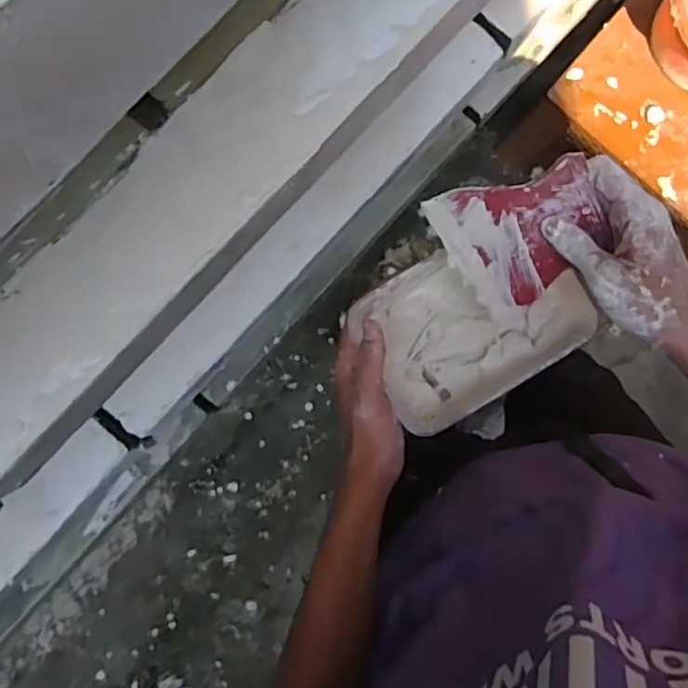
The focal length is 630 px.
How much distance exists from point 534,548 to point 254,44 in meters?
0.406

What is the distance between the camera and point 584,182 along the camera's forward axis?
0.385 meters

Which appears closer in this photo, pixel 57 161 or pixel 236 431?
pixel 57 161

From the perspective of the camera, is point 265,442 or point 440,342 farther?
point 265,442

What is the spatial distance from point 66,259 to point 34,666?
55.20 inches

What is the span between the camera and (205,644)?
61.73 inches

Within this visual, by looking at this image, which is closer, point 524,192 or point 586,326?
point 524,192

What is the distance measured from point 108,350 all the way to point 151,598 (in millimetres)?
1245

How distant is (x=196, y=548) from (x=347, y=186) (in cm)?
108.9

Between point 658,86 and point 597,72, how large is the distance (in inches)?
4.59

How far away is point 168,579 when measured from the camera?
1554 mm

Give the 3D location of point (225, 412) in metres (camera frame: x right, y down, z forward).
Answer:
(-0.253, 0.137, 1.532)

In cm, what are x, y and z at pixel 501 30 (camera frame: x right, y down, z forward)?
(19.1, -37.9, 68.5)

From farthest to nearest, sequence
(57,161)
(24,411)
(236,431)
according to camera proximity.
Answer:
(236,431)
(24,411)
(57,161)

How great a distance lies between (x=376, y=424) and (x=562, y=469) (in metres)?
0.179

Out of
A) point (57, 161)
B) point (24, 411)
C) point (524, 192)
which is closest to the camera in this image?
point (57, 161)

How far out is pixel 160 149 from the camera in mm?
440

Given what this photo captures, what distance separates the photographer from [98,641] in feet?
5.168

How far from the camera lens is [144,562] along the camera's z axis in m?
1.550

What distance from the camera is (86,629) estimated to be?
157.6 cm

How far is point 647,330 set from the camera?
0.371 metres

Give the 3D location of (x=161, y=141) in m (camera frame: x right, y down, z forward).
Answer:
(-0.122, -0.144, 0.440)

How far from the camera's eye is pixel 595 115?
0.991 m
